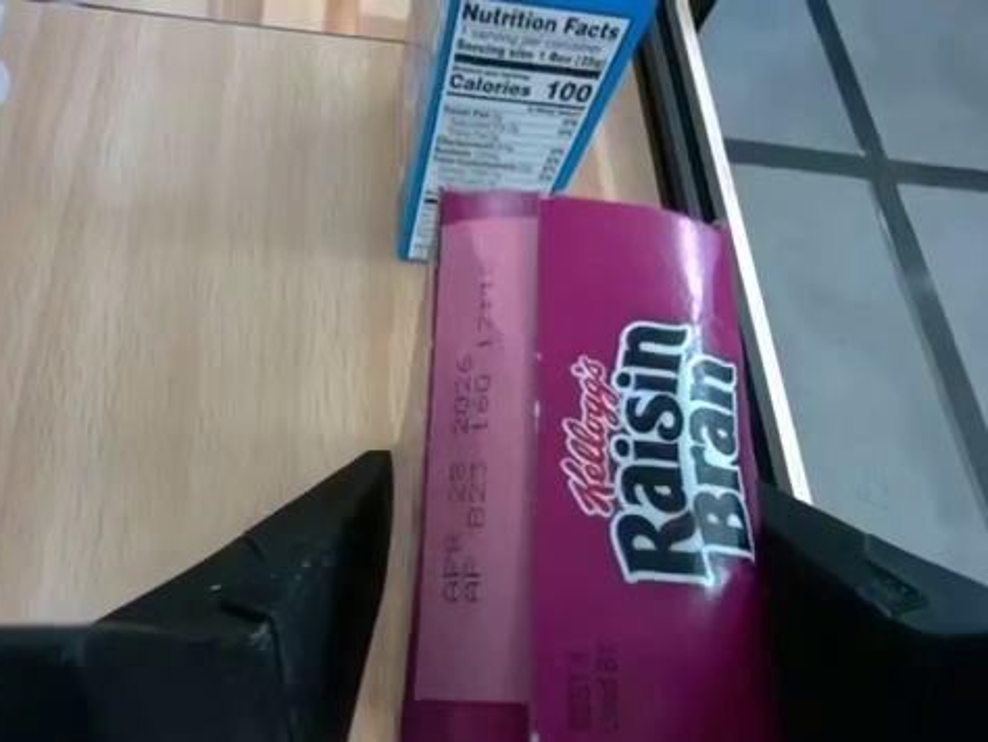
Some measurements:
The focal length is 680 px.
Query: Please say distance from gripper finger tip until the pink Raisin Bran cereal box seen at (647, 607).
Result: 39 mm
